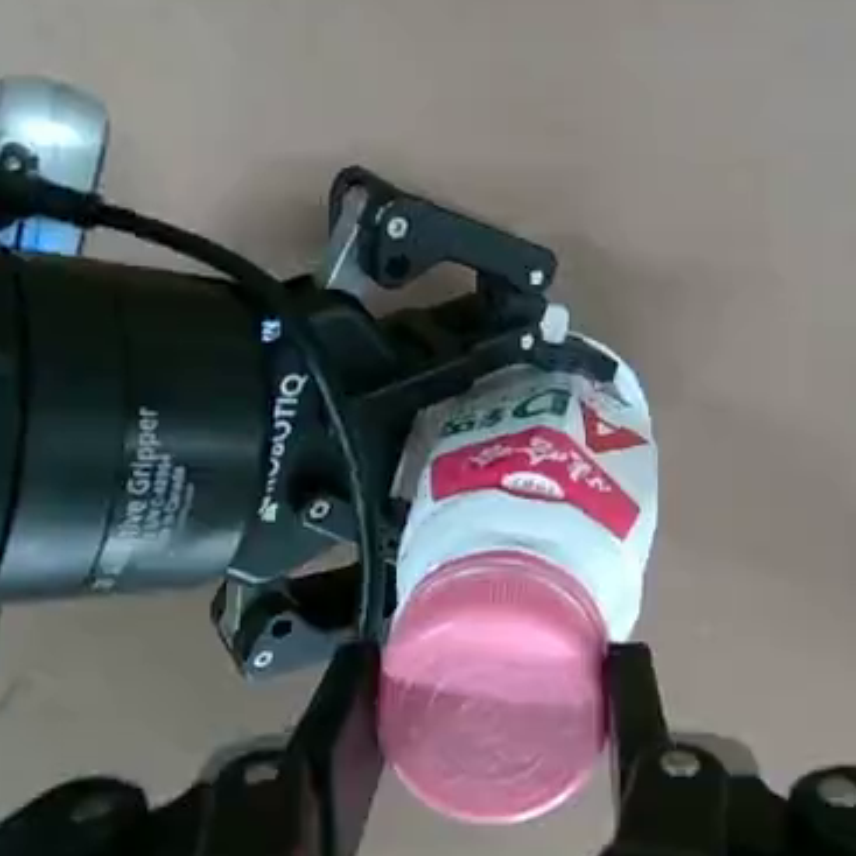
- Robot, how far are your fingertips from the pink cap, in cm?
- Around 1.0 cm, I'd say.
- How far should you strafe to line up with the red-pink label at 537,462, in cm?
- Maybe 0.6 cm right.
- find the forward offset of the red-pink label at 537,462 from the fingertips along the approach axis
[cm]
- Looks like 4.2 cm.
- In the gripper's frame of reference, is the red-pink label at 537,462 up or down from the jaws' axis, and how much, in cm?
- Approximately 2.9 cm up.
